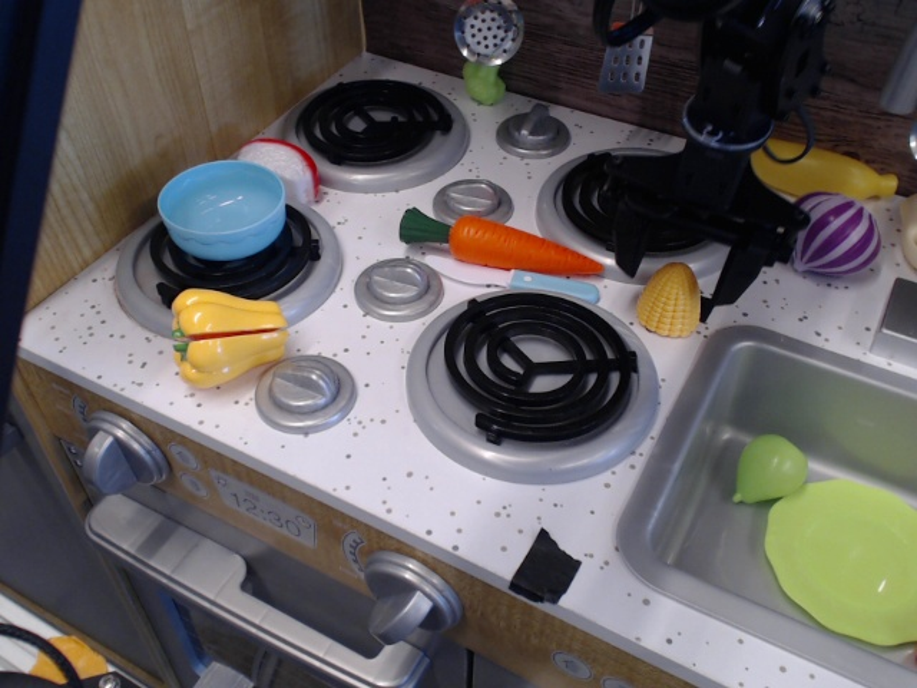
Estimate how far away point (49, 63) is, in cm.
13.4
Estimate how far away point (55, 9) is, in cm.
13.0
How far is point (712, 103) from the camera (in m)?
0.39
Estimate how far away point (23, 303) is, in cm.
15.0
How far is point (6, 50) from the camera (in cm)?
12.8
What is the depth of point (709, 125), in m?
0.40
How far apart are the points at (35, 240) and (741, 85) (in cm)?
30.9
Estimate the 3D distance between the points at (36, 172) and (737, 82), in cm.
30.9
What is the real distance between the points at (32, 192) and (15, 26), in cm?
2.7
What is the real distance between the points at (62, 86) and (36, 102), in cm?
0.5
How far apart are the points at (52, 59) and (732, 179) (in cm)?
33.8
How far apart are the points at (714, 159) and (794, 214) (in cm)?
5.4
